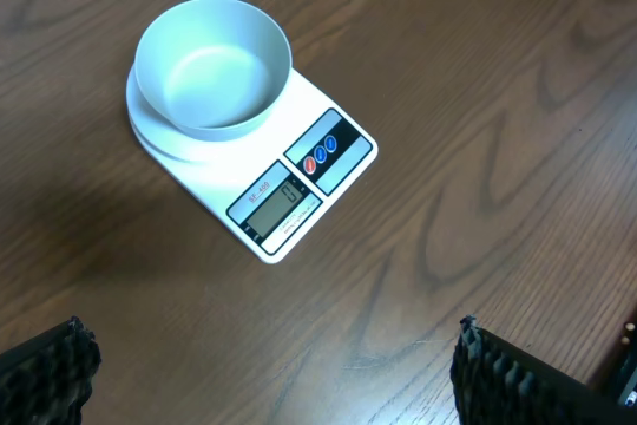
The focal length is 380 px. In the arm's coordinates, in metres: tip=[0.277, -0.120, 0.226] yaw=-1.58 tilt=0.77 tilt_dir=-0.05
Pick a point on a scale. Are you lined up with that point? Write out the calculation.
Scale: at (268, 178)
Spot straight below the gripper: (264, 340)
Error right in the picture ≈ 0.001 m
Error up in the picture ≈ 0.134 m
Picture right, in the arm's axes = (cos(yaw), sin(yaw)) = (cos(-1.58), sin(-1.58)) = (-0.009, -1.000)
Picture up, in the arm's axes = (-sin(yaw), cos(yaw)) = (1.000, -0.009)
Move = error right × picture right + error up × picture up = 0.001 × (-0.009, -1.000) + 0.134 × (1.000, -0.009) = (0.134, -0.002) m
Goal = tip + move = (0.277, -0.120) + (0.134, -0.002) = (0.411, -0.122) m
Distance to move = √(0.134² + (-0.002)²) = 0.134 m
Lined up (within 0.02 m)? 0.134 ≥ 0.02, so no
